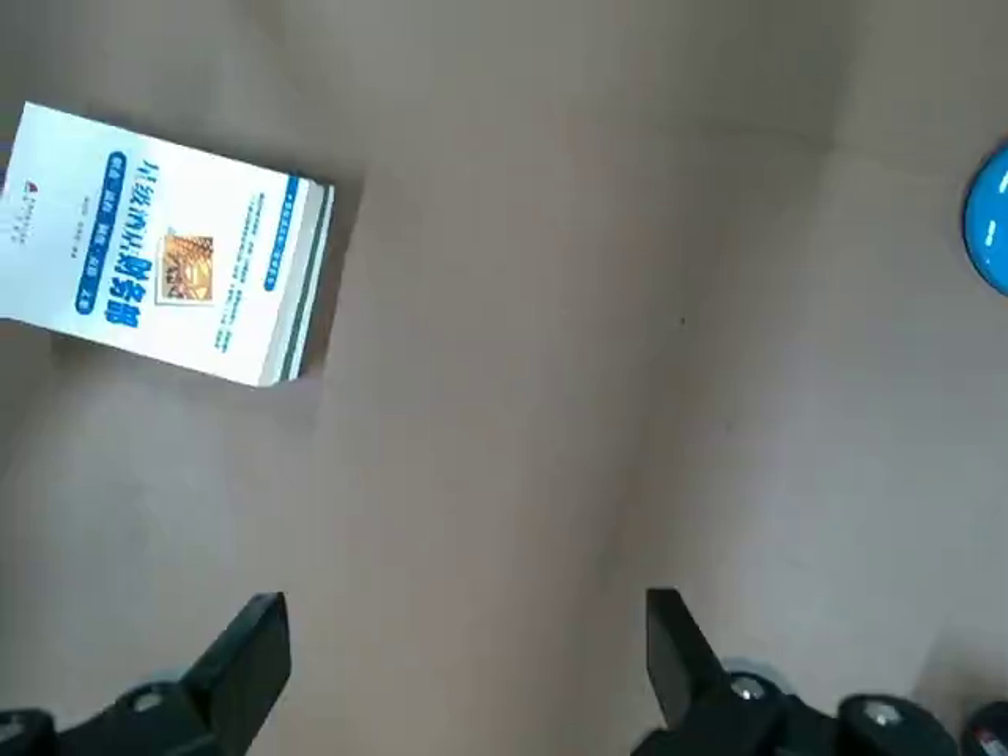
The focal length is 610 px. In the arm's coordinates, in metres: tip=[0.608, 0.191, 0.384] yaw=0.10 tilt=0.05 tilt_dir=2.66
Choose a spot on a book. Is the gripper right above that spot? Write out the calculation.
Book: pixel (163, 251)
Where the gripper would land: (517, 406)
Gap right in the image ~ -0.275 m
Gap up in the image ~ 0.130 m
Image right, in the arm's axes = (cos(yaw), sin(yaw)) = (cos(0.10), sin(0.10)) = (0.995, 0.100)
Image up, in the arm's axes = (-sin(yaw), cos(yaw)) = (-0.100, 0.995)
Move = gap right * image right + gap up * image up = -0.275 * (0.995, 0.100) + 0.130 * (-0.100, 0.995) = (-0.287, 0.102) m
Target = tip + move = (0.608, 0.191) + (-0.287, 0.102) = (0.321, 0.293) m
Length of the move = sqrt((-0.287)**2 + 0.102**2) = 0.305 m
Lined up (within 0.02 m)? 0.305 >= 0.02, so no
